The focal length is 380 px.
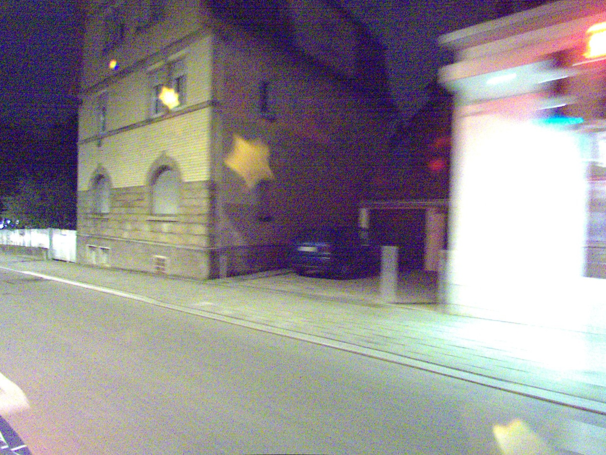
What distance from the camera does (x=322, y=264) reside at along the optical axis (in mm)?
9796

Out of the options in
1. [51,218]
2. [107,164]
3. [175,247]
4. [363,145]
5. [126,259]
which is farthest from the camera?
[51,218]

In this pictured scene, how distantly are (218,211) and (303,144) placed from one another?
4.22m

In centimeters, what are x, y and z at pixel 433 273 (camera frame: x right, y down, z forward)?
(379, 129, 1118)

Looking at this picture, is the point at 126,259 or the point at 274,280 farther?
the point at 126,259

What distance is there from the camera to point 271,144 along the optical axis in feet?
38.4

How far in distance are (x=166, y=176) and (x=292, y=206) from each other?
4104 mm

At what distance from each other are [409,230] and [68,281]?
1054cm

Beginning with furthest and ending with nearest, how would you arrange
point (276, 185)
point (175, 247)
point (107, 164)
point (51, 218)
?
1. point (51, 218)
2. point (107, 164)
3. point (276, 185)
4. point (175, 247)

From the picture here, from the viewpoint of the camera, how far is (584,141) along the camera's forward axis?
4.97 m

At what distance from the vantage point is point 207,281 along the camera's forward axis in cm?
942

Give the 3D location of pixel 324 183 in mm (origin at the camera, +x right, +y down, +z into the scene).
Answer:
(794, -1571, 13913)

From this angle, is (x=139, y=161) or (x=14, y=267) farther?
(x=14, y=267)

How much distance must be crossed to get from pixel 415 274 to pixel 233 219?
17.7ft

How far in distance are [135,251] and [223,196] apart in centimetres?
431

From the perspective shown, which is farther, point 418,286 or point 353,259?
point 353,259

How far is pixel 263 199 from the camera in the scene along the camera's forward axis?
1185 cm

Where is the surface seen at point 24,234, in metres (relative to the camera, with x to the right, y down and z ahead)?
(-15.66, 0.41, 20.62)

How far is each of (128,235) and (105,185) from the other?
3.07 meters

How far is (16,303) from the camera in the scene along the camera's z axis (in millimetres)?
7055

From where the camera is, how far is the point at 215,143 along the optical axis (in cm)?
1010

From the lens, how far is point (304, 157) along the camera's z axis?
12939 mm

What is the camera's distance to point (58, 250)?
17.3 meters
